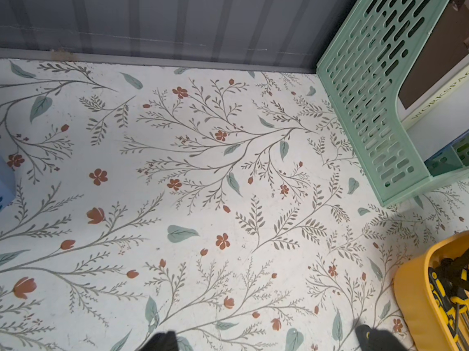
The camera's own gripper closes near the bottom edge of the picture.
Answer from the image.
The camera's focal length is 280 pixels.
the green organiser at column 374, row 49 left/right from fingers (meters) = 0.144 to the right
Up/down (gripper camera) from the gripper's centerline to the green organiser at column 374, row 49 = up
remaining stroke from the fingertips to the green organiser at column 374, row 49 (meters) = 0.351
